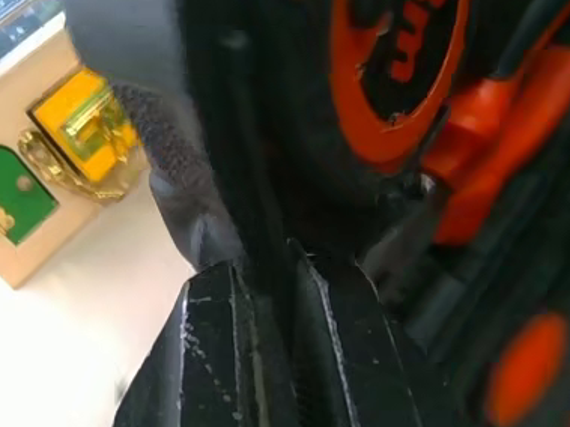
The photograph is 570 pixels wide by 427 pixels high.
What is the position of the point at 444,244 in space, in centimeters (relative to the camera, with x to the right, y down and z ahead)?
(4.1, 0.8, 16.1)

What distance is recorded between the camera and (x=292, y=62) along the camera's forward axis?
73 millimetres

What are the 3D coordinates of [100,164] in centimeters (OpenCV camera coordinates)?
(-14.7, -3.9, 45.8)

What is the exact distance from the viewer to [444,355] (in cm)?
14.4

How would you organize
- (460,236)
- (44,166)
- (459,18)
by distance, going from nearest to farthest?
(459,18)
(460,236)
(44,166)

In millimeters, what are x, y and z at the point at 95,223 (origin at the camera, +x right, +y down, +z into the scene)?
(-155, 8, 472)

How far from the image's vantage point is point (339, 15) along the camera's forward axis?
78 mm

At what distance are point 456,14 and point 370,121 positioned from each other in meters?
0.03

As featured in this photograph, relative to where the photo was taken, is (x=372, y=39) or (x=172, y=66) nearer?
(x=172, y=66)

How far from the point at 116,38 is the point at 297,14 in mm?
21

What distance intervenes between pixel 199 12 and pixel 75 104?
408 millimetres

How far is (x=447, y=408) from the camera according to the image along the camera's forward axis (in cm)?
6.4

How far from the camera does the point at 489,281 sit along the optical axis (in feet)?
0.52

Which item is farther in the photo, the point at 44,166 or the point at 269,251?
the point at 44,166

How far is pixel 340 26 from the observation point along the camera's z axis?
0.259 feet

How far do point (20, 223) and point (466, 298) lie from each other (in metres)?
0.38

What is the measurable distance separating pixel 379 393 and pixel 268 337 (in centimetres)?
1.6

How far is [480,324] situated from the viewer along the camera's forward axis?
0.15 meters

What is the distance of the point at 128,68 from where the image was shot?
0.07 meters

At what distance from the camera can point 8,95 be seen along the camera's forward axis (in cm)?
40.9

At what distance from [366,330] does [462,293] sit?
9.0 centimetres

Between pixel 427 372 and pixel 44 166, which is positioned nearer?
pixel 427 372

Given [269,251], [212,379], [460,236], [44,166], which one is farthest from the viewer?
[44,166]
